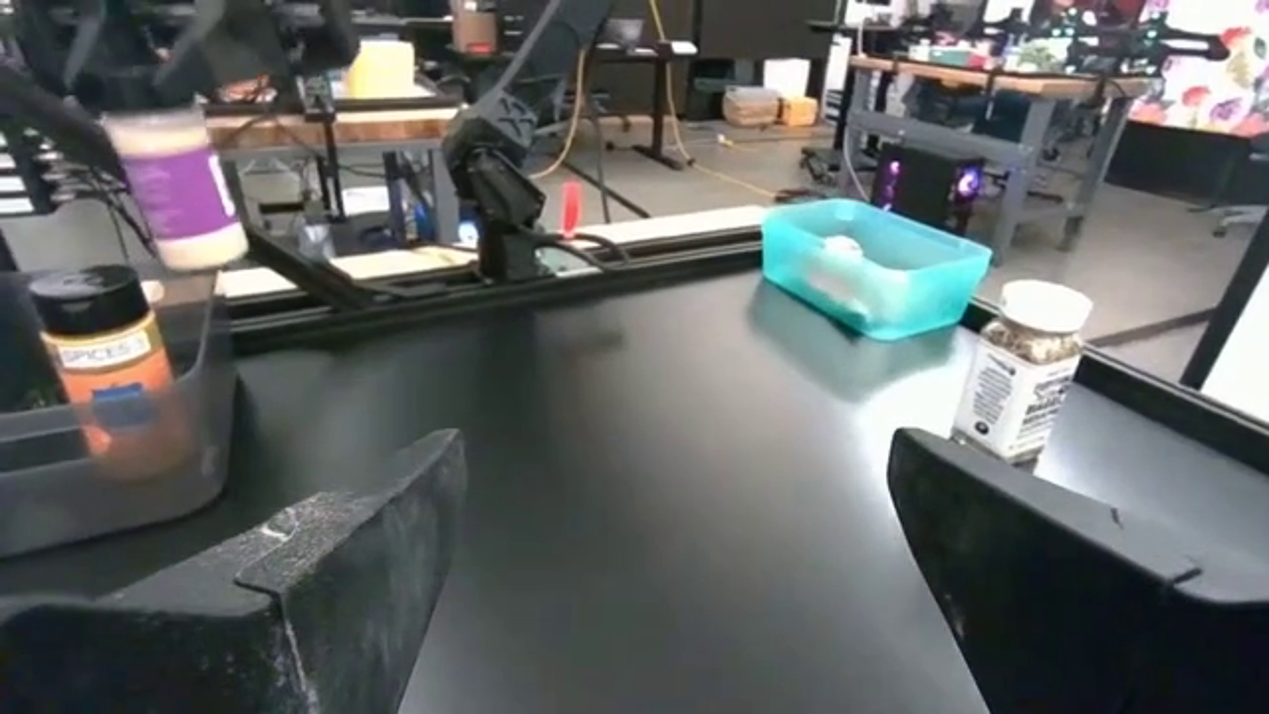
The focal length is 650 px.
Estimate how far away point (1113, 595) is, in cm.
6.8
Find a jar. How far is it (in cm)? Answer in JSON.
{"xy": [1028, 350], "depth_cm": 36.4}
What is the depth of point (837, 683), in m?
0.268
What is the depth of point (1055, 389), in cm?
37.8
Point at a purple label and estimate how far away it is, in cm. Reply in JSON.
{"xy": [179, 179], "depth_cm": 35.3}
